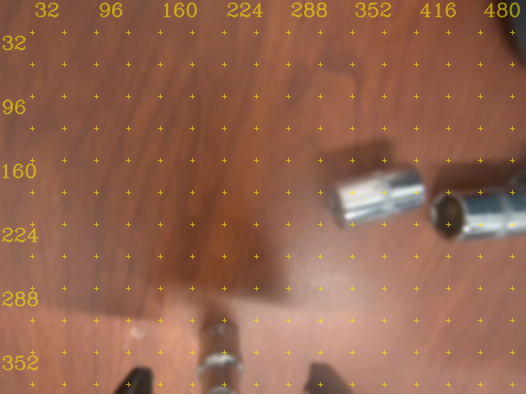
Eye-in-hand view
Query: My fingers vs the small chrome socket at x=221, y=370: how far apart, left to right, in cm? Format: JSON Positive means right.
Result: {"right_cm": -0.5}
